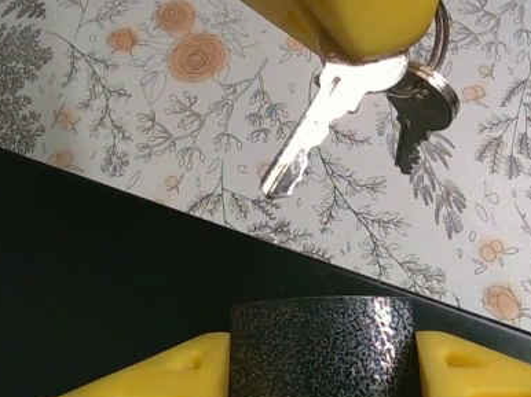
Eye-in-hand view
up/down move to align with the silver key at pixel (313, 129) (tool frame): up 4 cm
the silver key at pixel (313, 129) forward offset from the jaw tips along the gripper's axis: 1 cm
